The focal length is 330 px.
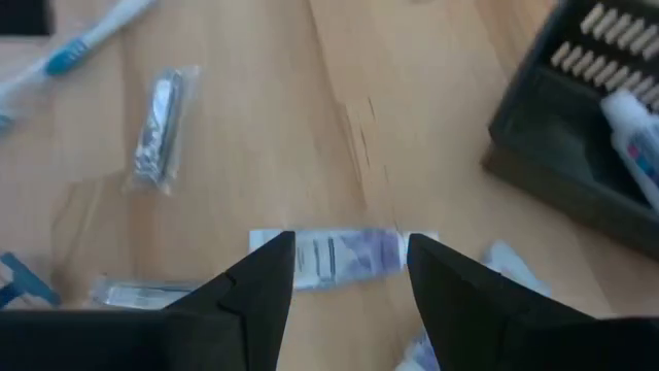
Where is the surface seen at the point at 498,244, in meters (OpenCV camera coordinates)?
(0.096, 0.032, 0.186)

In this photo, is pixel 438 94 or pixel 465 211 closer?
pixel 465 211

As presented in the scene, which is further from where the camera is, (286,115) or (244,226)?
(286,115)

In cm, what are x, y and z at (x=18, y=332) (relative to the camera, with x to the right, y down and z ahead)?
(-3.2, 1.5, 3.4)

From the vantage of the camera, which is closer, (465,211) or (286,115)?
(465,211)

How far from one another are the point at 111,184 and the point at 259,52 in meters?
0.128

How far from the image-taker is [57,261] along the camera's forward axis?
0.191 m

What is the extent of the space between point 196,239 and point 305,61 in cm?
13.4

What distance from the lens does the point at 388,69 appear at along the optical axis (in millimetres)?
222

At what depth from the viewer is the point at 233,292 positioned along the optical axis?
0.066 m

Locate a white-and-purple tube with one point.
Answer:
[340,256]

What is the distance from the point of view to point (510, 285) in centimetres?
6.9

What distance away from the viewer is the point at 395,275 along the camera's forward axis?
0.601ft

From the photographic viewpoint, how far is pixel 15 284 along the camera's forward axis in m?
0.174

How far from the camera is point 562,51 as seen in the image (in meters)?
0.202

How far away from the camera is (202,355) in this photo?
45mm

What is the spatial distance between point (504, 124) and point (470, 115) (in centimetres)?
6.0

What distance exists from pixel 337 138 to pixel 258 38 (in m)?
0.094
